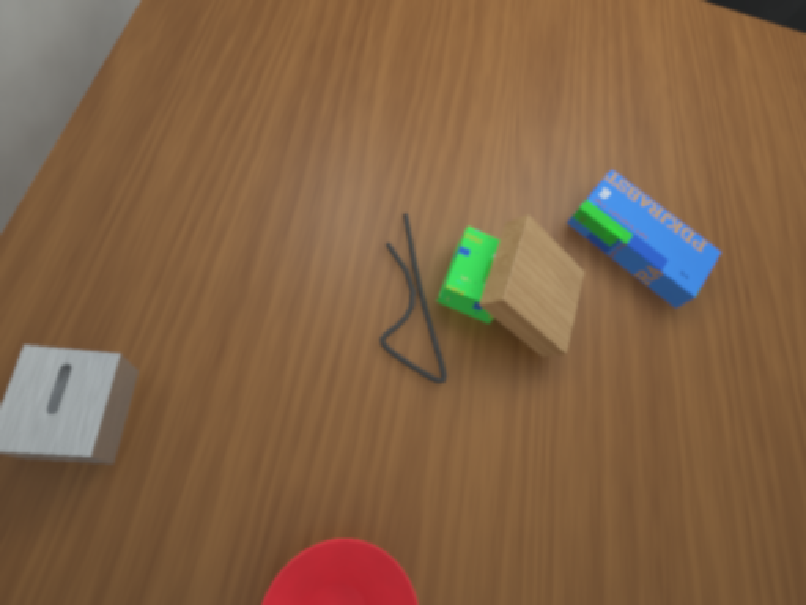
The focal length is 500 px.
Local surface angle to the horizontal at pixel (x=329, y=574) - 46°
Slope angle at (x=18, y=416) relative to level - 0°
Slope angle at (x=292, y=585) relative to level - 51°
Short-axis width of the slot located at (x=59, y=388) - 0.7 centimeters
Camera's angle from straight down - 26°
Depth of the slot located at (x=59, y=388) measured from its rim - 0.8 centimeters
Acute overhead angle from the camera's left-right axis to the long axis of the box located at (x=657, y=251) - 40°
